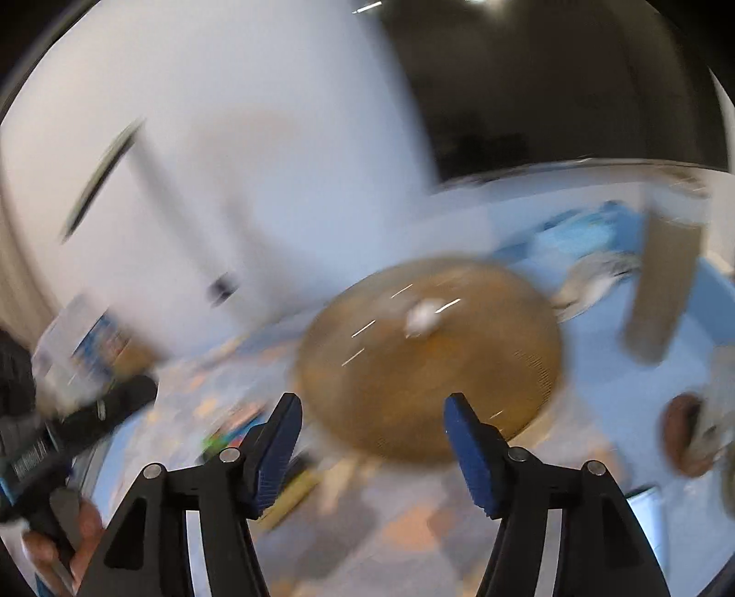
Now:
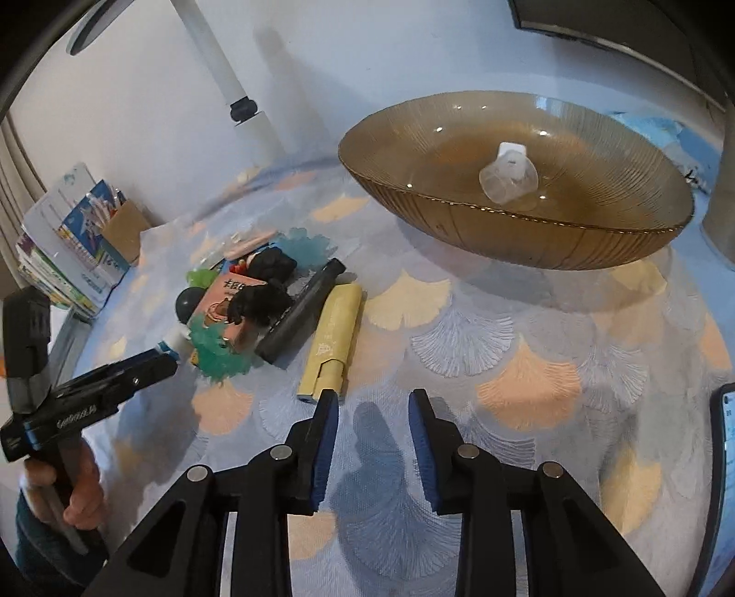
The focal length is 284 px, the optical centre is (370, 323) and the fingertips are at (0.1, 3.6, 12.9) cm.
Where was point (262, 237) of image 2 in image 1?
[252, 412]
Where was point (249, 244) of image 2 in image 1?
[243, 419]
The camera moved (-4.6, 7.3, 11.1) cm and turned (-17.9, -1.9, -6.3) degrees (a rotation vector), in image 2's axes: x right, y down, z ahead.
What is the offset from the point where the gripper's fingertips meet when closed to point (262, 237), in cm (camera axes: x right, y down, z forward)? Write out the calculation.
Match in image 1: (252, 412)
Lens distortion: too large to triangulate
Estimated depth: about 24.7 cm
Right of the camera: about -10.2 cm
Down from the camera: about -8.2 cm
Offset = (right, down, depth) - fingertips = (-10.2, -8.2, 24.7) - (0.1, 3.6, 12.9) = (-10.3, -11.8, 11.8) cm
Is that point where the fingertips would close? no
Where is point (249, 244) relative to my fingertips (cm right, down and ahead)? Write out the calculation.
Match in image 1: (243, 419)
Lens distortion: too large to triangulate
Estimated depth: about 23.9 cm
Right of the camera: about -11.2 cm
Down from the camera: about -7.3 cm
Offset = (right, down, depth) - fingertips = (-11.2, -7.3, 23.9) - (0.1, 3.6, 12.9) = (-11.3, -10.9, 11.0) cm
Is that point where the fingertips would close? no
